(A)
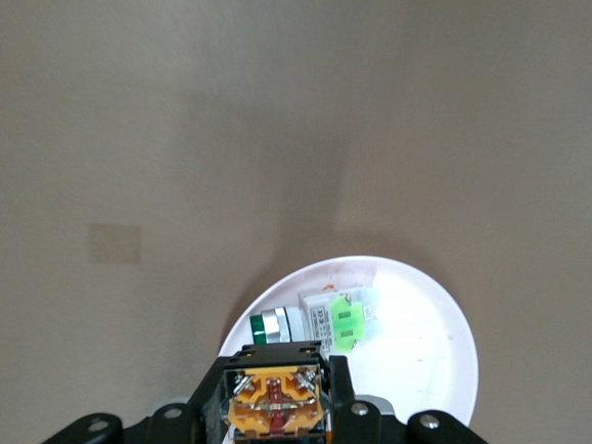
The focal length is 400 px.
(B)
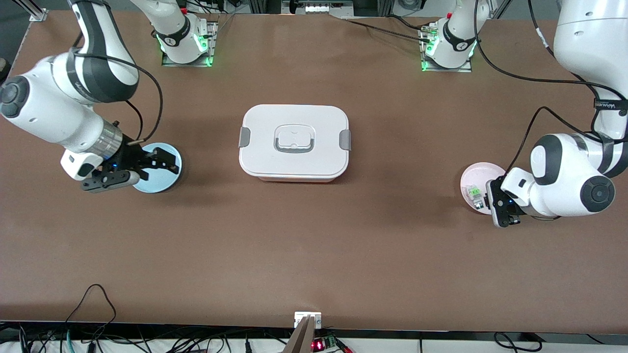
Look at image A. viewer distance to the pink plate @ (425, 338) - 0.283 metres
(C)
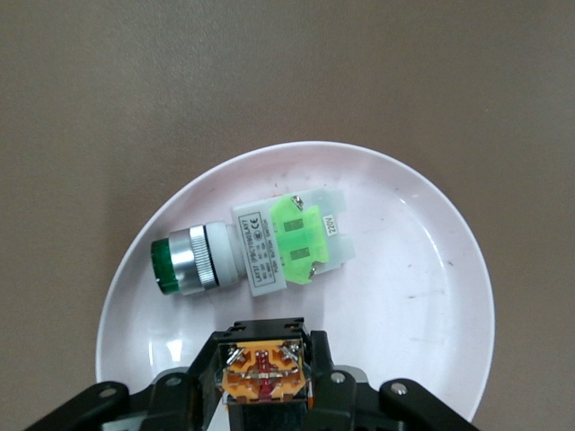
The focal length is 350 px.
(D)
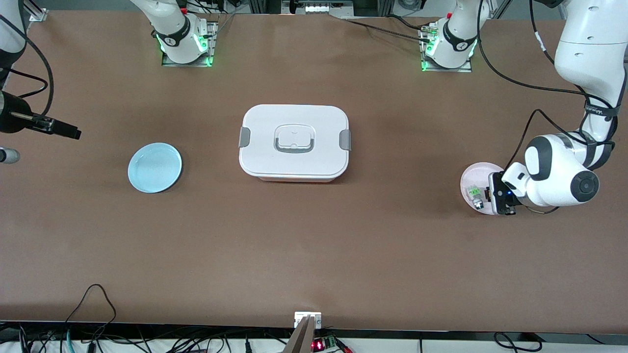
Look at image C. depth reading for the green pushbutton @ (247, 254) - 0.140 metres
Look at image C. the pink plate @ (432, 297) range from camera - 0.187 metres
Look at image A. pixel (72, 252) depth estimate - 0.237 metres
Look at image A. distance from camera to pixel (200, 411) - 0.121 metres
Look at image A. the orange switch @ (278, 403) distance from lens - 0.142 metres
